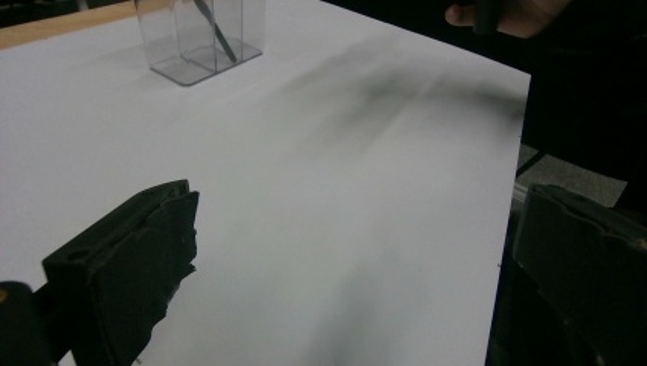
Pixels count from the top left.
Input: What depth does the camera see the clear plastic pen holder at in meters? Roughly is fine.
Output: Estimated at 0.32 meters.
